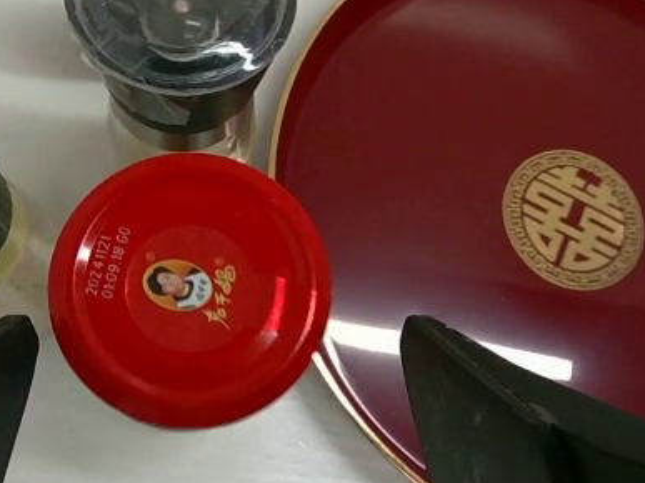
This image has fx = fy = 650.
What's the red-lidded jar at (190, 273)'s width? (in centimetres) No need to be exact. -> 6 centimetres
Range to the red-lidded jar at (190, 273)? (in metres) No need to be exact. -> 0.15 metres
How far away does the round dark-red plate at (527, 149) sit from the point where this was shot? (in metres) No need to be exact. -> 0.31 metres
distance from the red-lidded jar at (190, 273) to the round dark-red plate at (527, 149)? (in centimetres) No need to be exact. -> 23 centimetres
